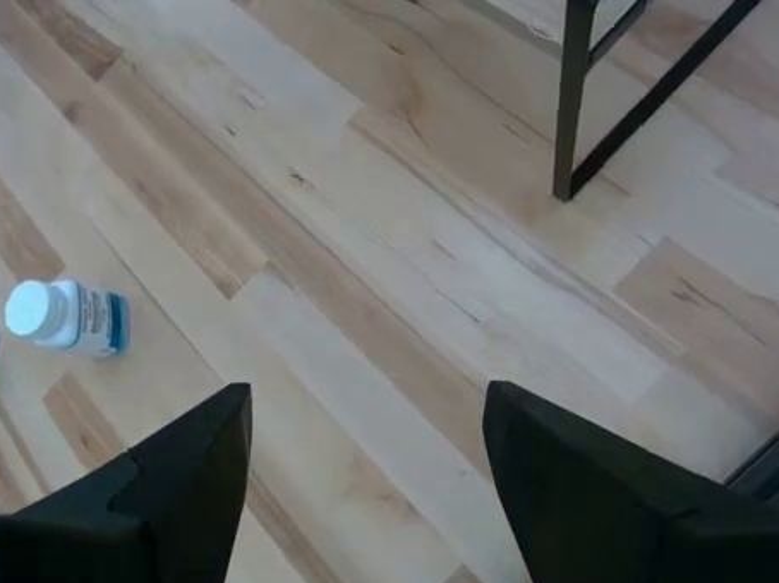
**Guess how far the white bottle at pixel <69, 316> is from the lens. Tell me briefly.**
The z-distance from the camera to the white bottle at pixel <69, 316> is 38.8 cm.

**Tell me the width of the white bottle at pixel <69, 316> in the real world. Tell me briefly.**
Side to side, the width of the white bottle at pixel <69, 316> is about 4.8 cm.

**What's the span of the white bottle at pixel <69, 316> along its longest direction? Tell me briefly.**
Measured end to end, the white bottle at pixel <69, 316> is approximately 8.7 cm.

